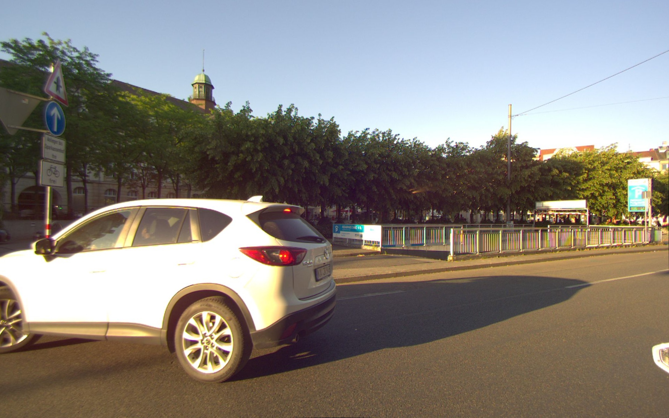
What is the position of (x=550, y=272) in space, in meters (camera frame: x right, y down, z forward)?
(6.00, 1.65, 9.68)

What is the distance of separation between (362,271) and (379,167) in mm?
16012

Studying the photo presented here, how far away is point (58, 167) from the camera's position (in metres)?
6.53

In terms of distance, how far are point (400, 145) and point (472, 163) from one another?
7173mm

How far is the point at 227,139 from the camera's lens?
694 inches

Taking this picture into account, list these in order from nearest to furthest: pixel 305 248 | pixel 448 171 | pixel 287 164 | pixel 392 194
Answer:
pixel 305 248 < pixel 287 164 < pixel 392 194 < pixel 448 171

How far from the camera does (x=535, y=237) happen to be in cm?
1486

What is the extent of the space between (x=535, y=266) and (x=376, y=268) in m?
5.39

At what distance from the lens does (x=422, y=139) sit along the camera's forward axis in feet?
89.2

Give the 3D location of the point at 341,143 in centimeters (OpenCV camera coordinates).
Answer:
(33, -424, 2220)

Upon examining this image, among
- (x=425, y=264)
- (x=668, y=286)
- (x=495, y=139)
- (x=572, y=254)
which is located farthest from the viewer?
(x=495, y=139)

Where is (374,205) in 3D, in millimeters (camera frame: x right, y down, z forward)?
(2987, -460, 27736)

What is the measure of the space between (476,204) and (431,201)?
3810 mm

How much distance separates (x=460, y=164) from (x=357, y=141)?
31.7 ft

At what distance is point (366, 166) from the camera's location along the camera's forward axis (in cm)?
2392

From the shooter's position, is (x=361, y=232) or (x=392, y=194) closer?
(x=361, y=232)

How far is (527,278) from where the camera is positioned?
8.60 metres

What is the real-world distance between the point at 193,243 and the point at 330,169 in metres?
18.3

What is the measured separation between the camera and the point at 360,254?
14.3 m

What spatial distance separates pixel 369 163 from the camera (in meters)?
23.6

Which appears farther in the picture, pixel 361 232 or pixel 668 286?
pixel 361 232

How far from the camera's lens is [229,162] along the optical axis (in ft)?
53.8

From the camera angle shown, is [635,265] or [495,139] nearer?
[635,265]
